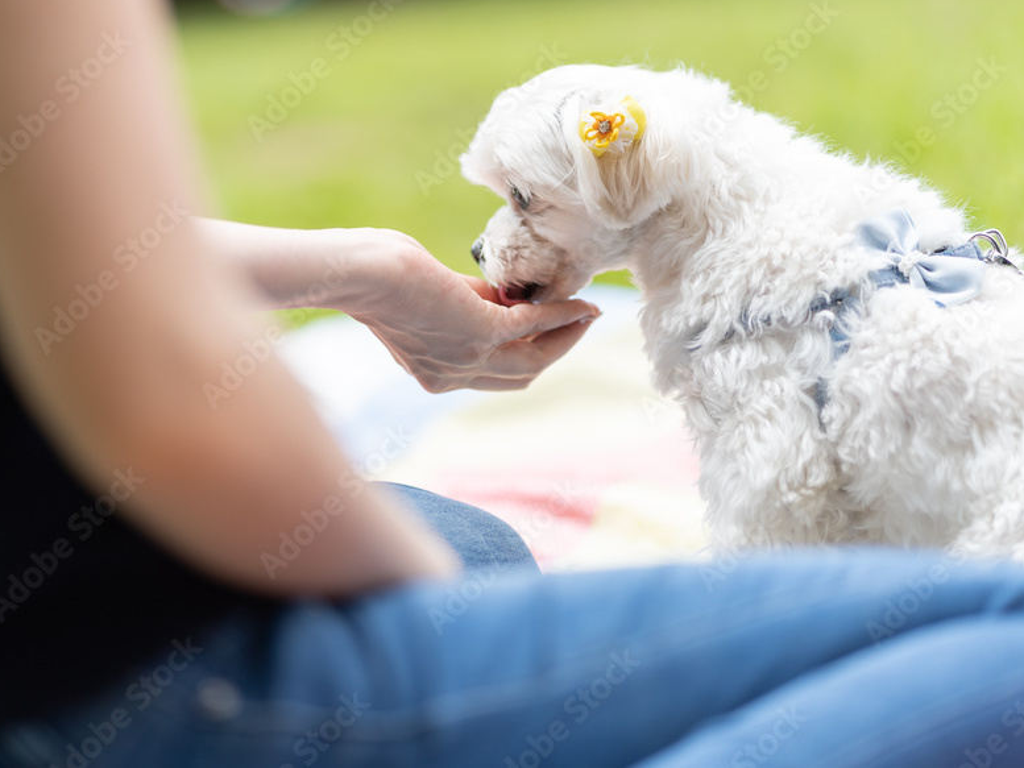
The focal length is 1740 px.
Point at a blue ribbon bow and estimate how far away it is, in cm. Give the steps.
Pixel: (921, 265)
Endpoints: (859, 225), (981, 290)
Size in the image = sqrt((981 - 859)^2 + (290 - 225)^2) = 138 px
True size ≈ 7.0 cm
Distance from the camera = focal length * true size / size in the image = 1740 * 7.0 / 138 = 88.3 cm
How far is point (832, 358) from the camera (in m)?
0.897
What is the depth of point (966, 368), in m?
0.855
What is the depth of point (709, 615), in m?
0.682
